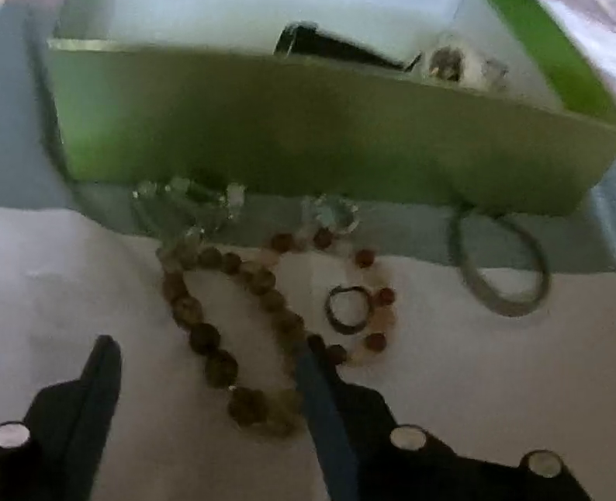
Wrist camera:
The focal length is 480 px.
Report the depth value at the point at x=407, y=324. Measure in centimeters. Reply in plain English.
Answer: The distance between the camera and the point at x=407, y=324 comes out to 19.0 cm.
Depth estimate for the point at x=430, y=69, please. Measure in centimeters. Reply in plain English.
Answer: The point at x=430, y=69 sits 26.4 cm from the camera.
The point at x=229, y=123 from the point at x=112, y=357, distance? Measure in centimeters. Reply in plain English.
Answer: The actual distance between the point at x=229, y=123 and the point at x=112, y=357 is close to 9.6 cm.
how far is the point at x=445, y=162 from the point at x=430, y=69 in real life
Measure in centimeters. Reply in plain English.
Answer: Taking depth into account, the point at x=430, y=69 and the point at x=445, y=162 are 9.4 cm apart.
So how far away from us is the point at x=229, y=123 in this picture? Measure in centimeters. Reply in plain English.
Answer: Looking through the camera, the point at x=229, y=123 is about 16.5 cm away.
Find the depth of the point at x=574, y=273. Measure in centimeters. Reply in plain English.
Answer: The photo places the point at x=574, y=273 at a depth of 23.7 cm.
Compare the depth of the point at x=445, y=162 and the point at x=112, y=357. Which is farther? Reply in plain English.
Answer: Of the point at x=445, y=162 and the point at x=112, y=357, the one farther from the camera is the point at x=445, y=162.
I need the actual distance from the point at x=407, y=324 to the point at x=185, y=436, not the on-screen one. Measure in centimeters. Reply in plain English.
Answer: From the point at x=407, y=324 to the point at x=185, y=436 it is 9.7 cm.
